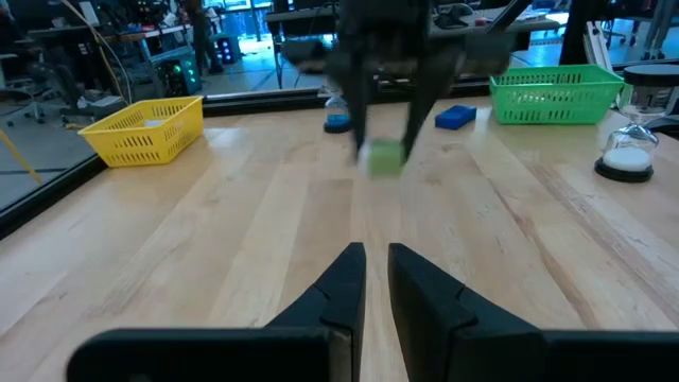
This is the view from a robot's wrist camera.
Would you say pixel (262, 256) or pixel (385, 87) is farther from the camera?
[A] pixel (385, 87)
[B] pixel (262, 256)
A

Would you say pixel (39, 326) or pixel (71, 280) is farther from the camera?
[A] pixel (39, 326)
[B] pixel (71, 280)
B

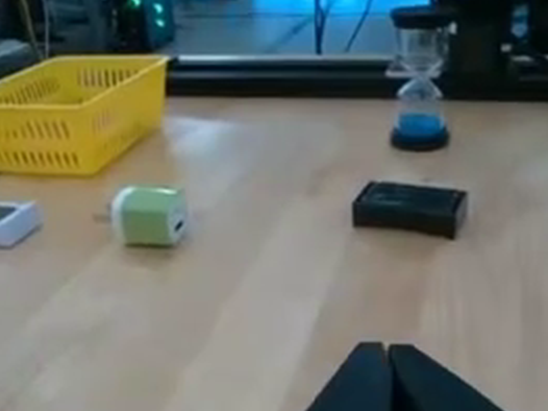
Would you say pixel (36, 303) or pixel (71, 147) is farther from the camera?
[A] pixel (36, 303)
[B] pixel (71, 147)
B

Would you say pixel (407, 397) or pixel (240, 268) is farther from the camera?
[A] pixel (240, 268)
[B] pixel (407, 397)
A

